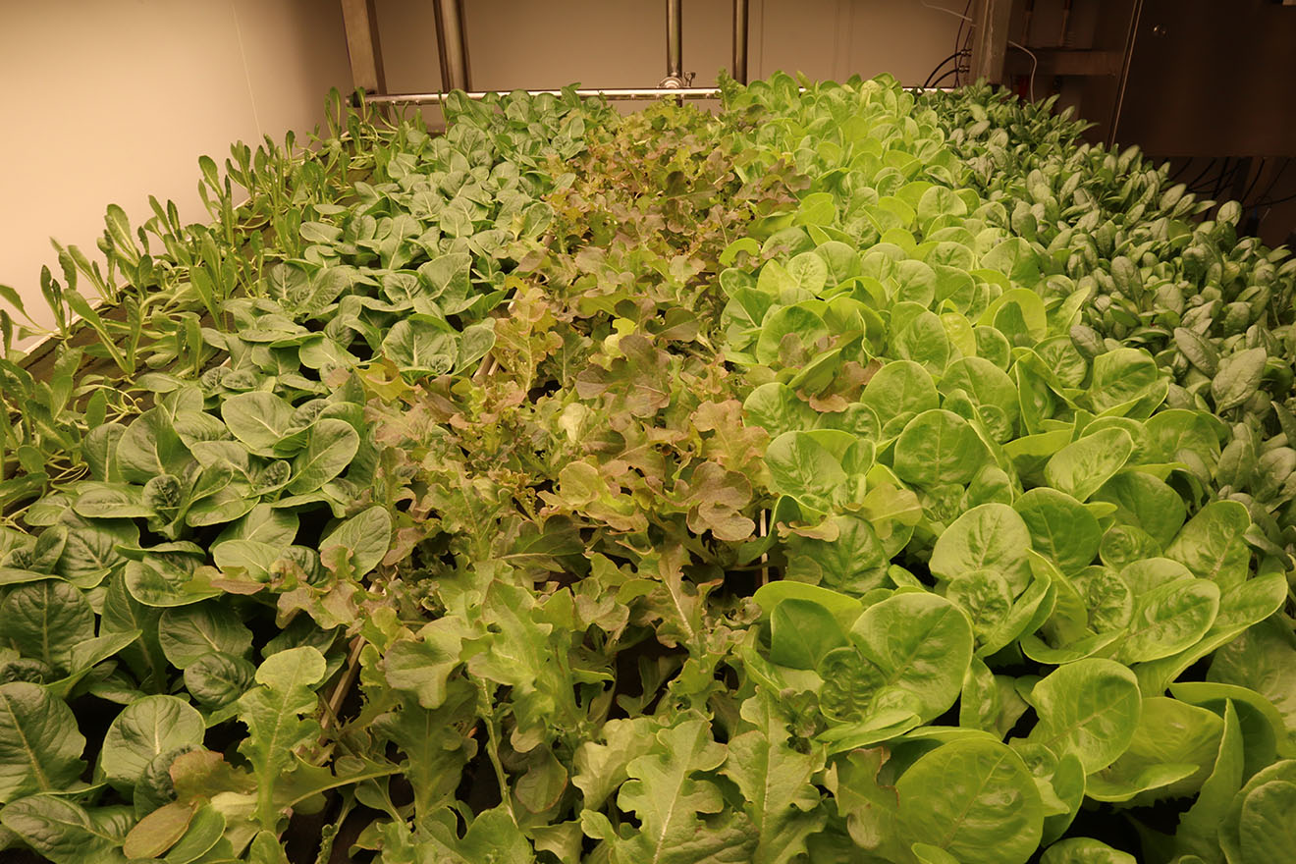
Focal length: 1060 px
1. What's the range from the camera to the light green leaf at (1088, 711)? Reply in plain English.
The light green leaf at (1088, 711) is at a depth of 0.537 meters.
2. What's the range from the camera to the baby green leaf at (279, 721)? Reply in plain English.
The baby green leaf at (279, 721) is at a depth of 0.586 meters.
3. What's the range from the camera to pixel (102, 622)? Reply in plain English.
Pixel (102, 622) is at a depth of 0.676 meters.
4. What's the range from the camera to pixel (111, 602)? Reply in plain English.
Pixel (111, 602) is at a depth of 0.679 meters.
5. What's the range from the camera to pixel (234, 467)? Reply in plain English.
Pixel (234, 467) is at a depth of 0.801 meters.
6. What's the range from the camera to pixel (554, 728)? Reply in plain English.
Pixel (554, 728) is at a depth of 0.595 meters.
